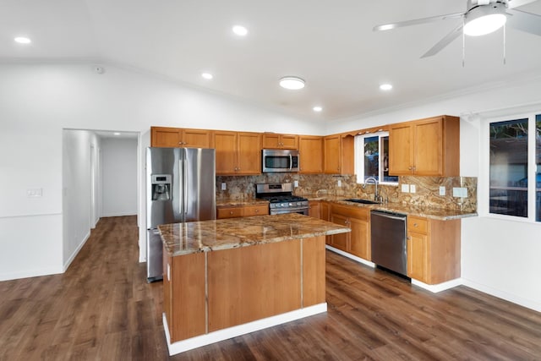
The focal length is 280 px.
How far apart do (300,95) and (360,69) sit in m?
1.28

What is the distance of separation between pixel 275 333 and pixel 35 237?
144 inches

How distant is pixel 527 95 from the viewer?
2947 millimetres

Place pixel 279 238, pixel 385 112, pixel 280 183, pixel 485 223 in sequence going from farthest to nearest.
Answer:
pixel 280 183
pixel 385 112
pixel 485 223
pixel 279 238

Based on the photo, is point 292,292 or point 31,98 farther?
point 31,98

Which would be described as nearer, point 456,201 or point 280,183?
point 456,201

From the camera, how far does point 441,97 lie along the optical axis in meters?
3.75

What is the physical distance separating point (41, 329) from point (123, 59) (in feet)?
11.2

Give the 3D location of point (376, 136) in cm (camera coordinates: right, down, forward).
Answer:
(190, -79, 497)

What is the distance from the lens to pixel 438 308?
9.66 ft

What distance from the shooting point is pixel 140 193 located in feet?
14.8

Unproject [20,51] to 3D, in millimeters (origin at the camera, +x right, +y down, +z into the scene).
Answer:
(-3166, -1628, 3523)

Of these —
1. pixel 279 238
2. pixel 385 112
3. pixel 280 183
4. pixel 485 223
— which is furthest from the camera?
pixel 280 183

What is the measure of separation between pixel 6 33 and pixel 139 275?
328 centimetres

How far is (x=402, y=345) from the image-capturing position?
7.66ft

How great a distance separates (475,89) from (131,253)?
5748 mm

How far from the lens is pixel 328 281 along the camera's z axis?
365 cm

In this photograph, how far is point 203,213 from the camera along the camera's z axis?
4027mm

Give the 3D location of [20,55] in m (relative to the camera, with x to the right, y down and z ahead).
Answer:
(-3.25, -1.63, 3.61)

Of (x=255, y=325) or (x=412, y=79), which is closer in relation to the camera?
(x=255, y=325)

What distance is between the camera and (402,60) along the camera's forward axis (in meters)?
2.92

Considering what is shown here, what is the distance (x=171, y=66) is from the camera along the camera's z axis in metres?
3.99

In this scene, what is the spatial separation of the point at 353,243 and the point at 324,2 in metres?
3.43
